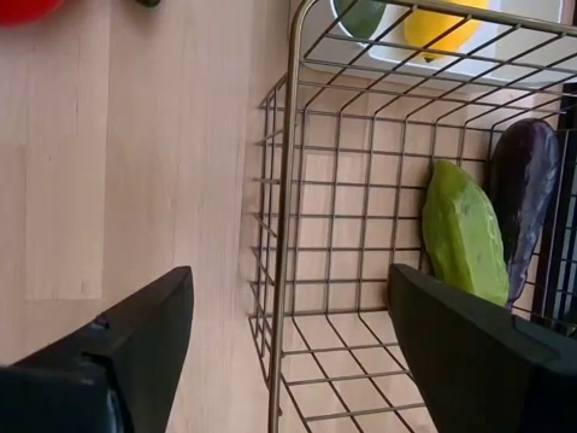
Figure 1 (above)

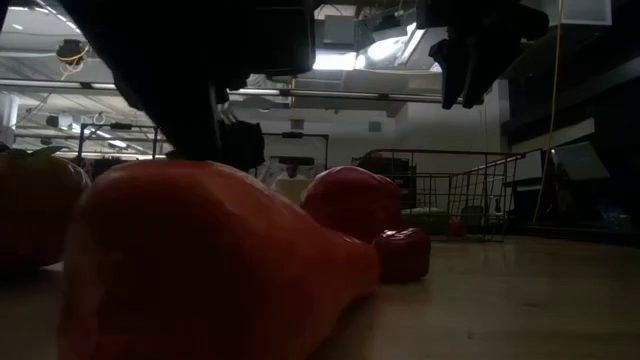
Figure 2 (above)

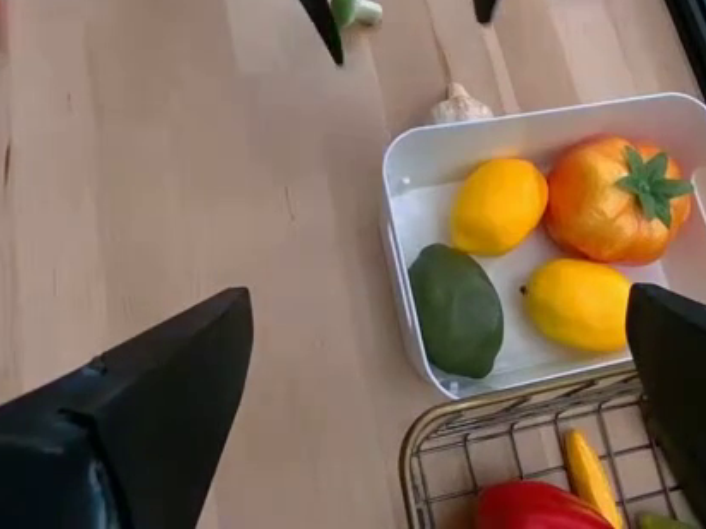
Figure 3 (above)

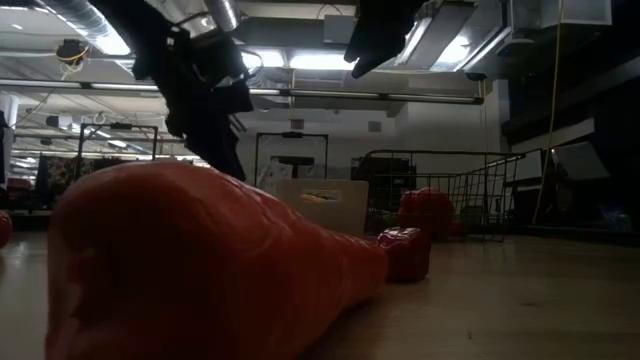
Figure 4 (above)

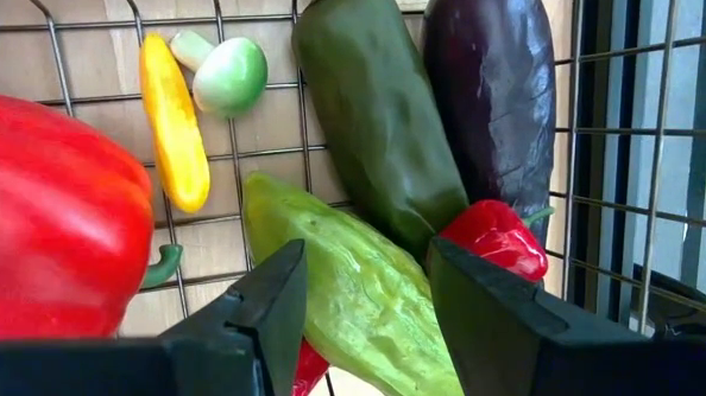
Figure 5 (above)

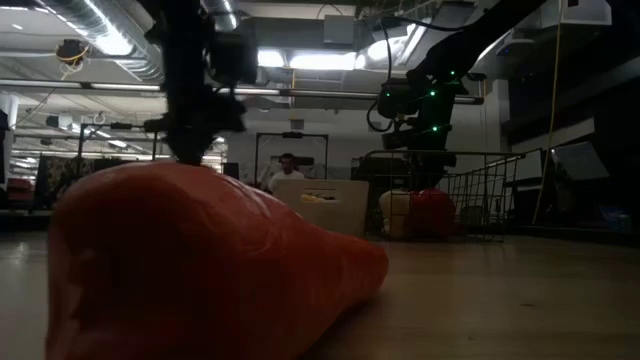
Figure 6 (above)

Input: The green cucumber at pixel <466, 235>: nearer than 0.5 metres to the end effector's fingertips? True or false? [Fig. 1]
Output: True.
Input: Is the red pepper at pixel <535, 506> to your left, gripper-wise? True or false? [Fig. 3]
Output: False.
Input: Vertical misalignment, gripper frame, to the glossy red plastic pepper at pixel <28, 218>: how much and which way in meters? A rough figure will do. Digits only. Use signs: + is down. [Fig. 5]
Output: -0.02
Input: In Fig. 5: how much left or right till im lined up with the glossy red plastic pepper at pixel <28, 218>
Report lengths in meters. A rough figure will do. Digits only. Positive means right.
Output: -0.08
